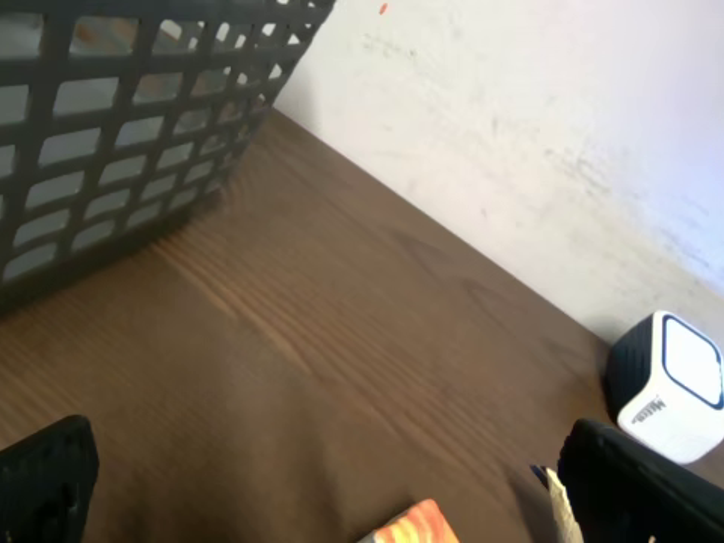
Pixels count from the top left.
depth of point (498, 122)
21.9 inches.
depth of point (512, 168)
22.6 inches.
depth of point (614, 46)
19.6 inches.
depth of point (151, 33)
6.6 inches.
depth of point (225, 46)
8.5 inches.
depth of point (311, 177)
21.0 inches.
